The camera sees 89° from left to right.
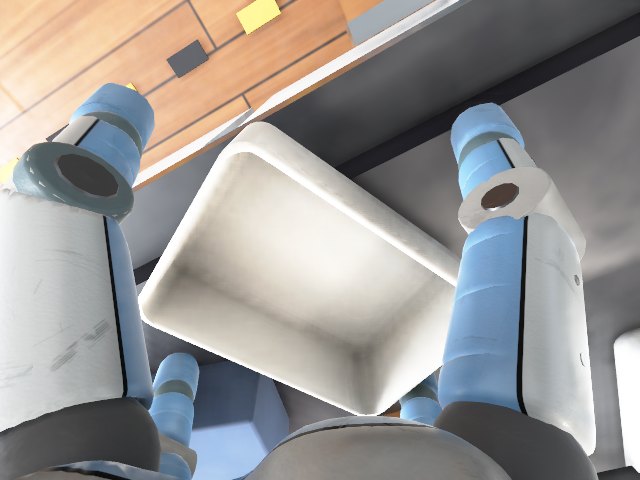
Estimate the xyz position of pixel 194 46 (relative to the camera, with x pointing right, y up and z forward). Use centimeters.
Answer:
(-32.6, 50.3, 84.6)

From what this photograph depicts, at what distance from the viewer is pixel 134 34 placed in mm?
835

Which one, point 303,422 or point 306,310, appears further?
point 303,422

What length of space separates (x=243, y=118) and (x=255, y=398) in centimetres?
62.5

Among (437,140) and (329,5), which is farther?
(329,5)

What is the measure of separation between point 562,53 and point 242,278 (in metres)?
0.192

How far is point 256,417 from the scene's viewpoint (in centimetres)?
17.6

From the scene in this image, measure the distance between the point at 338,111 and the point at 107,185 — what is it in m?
0.123

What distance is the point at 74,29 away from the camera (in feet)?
2.710

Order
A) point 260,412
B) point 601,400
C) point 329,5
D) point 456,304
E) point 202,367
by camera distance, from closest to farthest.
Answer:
1. point 456,304
2. point 260,412
3. point 202,367
4. point 601,400
5. point 329,5

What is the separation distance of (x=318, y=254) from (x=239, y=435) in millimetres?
105

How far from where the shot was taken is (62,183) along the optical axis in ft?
0.210

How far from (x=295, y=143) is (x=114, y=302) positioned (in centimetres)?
9.8

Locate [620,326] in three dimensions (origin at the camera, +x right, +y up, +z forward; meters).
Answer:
(0.189, -0.054, 0.205)

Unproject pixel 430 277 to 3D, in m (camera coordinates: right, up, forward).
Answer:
(0.060, -0.020, 0.178)

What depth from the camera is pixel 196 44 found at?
844mm

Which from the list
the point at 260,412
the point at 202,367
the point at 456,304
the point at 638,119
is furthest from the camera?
the point at 202,367

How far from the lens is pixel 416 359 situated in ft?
0.537

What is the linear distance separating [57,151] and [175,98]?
0.985 meters

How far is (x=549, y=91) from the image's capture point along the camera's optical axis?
138 millimetres

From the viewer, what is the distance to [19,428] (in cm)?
4.1

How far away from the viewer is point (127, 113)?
0.101 m

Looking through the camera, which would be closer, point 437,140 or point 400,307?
point 437,140
